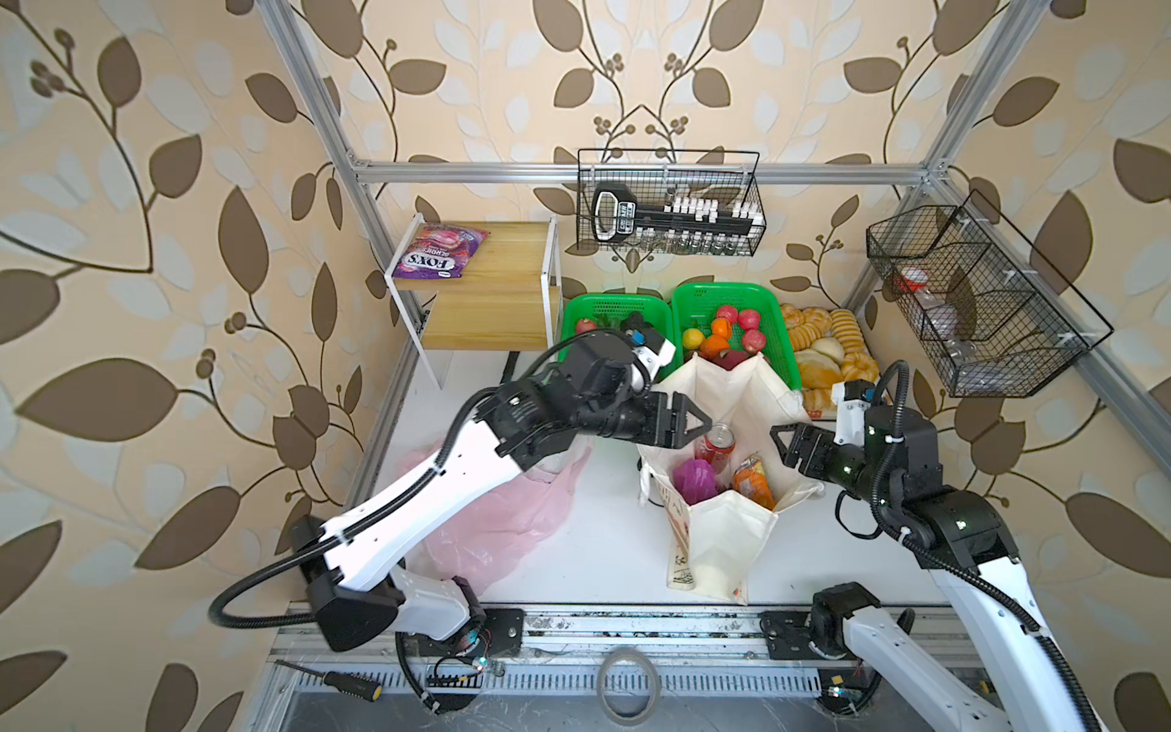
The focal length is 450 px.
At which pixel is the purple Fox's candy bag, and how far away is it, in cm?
(438, 251), 85.1 cm
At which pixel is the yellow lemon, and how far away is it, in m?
(693, 338), 1.125 m
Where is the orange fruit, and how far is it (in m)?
(721, 327), 1.138 m
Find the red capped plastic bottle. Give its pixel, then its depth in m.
(912, 279), 0.818 m
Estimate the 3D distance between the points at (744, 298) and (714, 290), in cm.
8.3
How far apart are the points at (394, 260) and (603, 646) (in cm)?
77.1
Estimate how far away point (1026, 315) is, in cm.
69.2
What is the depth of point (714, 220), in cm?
83.5
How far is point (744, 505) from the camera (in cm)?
61.5
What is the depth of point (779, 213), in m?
1.017
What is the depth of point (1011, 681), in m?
0.406
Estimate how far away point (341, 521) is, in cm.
41.8
